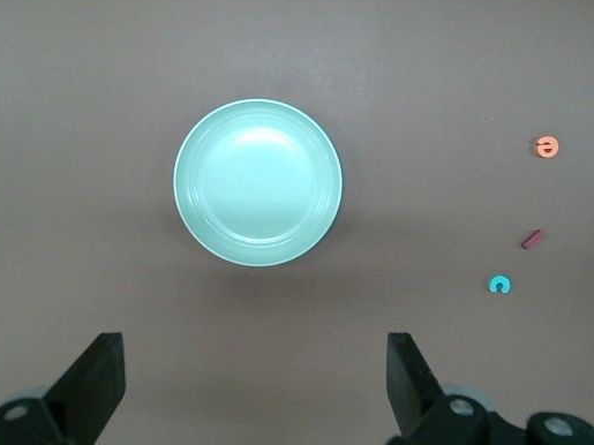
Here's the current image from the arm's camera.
Measured from the fingertips, the green plate at (256, 171) is 38.2 centimeters away.
